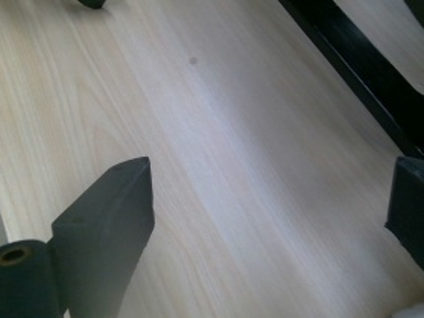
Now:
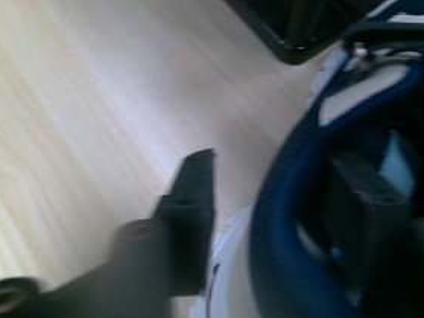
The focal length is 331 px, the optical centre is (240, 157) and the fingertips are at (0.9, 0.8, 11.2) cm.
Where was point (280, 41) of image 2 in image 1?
[420, 151]
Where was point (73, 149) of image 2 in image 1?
[223, 237]
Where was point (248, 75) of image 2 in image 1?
[383, 179]
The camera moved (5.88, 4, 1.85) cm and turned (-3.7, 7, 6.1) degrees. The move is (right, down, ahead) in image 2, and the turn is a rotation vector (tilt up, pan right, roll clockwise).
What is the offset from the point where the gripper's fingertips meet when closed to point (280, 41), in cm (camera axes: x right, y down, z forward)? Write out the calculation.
In image 1: (420, 151)
Lens distortion: small
Without the rotation = (420, 151) rotated by (3.7, -7, -6.1) degrees = (369, 114)
Shift in x = 369 - 280 = 89 px
Pixels from centre = 369 - 240 = 129 px
Depth = (focal length * move right - pixels from centre * move ahead) / shift = (331 * 5.88 - 129 * 1.85) / 89 = (1946.28 - 238.65) / 89 = 1707.63 / 89 = 19.2 cm
Right of the camera = (x - centre x) * depth / focal length = (280 - 240) * 19.2 / 331 = 2.3 cm
Down from the camera = (y - centre y) * depth / focal length = (41 - 157) * 19.2 / 331 = -6.7 cm
From the fingertips = (right, down, depth) - fingertips = (2.3, -6.7, 19.2) - (0.9, 0.8, 11.2) = (1.4, -7.5, 8.0) cm
Is that point where the fingertips would close? no
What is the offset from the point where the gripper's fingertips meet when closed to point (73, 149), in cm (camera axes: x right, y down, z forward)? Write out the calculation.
In image 1: (223, 237)
Lens distortion: small
Without the rotation = (223, 237) rotated by (3.7, -7, -6.1) degrees = (190, 219)
Shift in x = 190 - 73 = 117 px
Pixels from centre = 190 - 240 = -50 px
Depth = (focal length * move right - pixels from centre * move ahead) / shift = (331 * 5.88 - (-50) * 1.85) / 117 = (1946.28 - (-92.5)) / 117 = 2038.78 / 117 = 17.4 cm
Right of the camera = (x - centre x) * depth / focal length = (73 - 240) * 17.4 / 331 = -8.8 cm
Down from the camera = (y - centre y) * depth / focal length = (149 - 157) * 17.4 / 331 = -0.4 cm
From the fingertips = (right, down, depth) - fingertips = (-8.8, -0.4, 17.4) - (0.9, 0.8, 11.2) = (-9.7, -1.2, 6.2) cm
Is that point where the fingertips would close? no
